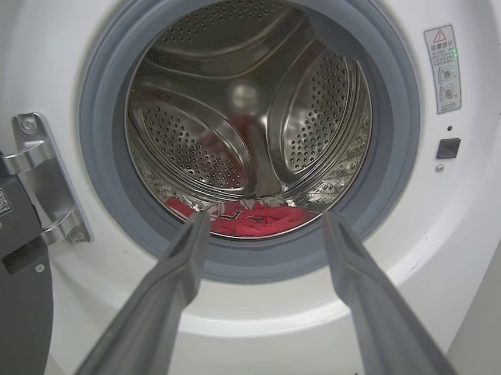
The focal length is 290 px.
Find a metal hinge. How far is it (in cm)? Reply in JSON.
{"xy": [31, 164], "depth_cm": 25.2}
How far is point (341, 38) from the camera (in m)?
0.292
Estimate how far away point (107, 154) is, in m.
0.282
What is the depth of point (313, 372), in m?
0.472
